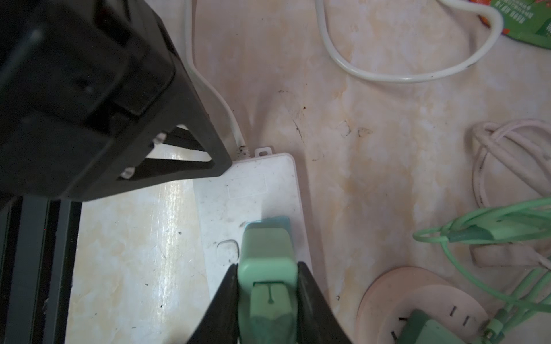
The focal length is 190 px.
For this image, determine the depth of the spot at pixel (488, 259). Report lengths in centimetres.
16.1 centimetres, roughly.
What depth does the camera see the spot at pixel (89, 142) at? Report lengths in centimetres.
Looks like 6.2 centimetres.
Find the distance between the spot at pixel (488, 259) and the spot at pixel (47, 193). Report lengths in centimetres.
About 28.6 centimetres, straight-line.
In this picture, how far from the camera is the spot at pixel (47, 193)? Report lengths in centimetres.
About 6.8 centimetres.
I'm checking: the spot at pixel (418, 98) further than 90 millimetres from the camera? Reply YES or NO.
YES
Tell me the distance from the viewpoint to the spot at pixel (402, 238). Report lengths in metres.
I'd estimate 0.179 metres.
